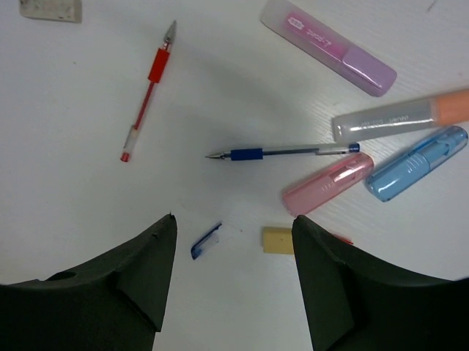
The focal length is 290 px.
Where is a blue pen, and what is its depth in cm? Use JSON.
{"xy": [403, 172], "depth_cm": 24.1}
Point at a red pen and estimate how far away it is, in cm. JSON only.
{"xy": [162, 58], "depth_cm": 25.5}
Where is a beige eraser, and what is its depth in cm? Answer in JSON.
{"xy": [277, 241], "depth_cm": 27.6}
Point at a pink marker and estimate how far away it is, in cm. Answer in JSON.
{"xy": [283, 17], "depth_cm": 23.4}
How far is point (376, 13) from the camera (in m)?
0.23
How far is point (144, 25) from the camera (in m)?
0.26
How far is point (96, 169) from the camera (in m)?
0.30
